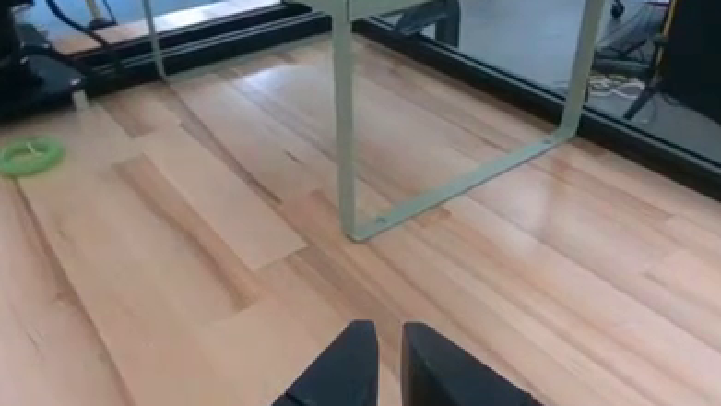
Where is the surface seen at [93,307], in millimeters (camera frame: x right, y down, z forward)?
(-155, 60, 337)

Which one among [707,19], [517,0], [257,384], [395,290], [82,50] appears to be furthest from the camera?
[517,0]

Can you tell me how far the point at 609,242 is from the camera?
1.263 feet

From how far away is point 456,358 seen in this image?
8.7 centimetres

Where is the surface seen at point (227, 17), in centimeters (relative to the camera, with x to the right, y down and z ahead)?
(-15.0, -20.8, 68.4)

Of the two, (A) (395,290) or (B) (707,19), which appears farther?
(B) (707,19)

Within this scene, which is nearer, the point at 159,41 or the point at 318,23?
the point at 159,41

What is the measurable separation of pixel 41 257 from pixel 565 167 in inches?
14.75

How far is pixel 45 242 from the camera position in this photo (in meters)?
0.39

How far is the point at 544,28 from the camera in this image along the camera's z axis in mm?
3107

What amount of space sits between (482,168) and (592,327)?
0.542ft

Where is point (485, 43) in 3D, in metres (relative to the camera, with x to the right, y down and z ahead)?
(0.603, -0.765, 2.959)

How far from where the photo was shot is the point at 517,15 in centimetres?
326.9

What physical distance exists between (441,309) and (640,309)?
0.367ft

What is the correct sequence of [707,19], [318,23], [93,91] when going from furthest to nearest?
[707,19], [318,23], [93,91]

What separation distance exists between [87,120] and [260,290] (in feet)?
0.93

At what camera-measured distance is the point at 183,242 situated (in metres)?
0.39

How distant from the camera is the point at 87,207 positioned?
1.373 ft

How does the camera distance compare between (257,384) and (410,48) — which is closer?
(257,384)

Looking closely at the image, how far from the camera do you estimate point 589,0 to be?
1.468 ft

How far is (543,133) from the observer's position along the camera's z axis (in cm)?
50.2

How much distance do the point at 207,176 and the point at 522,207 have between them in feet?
0.76

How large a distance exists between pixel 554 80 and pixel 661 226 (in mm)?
2358
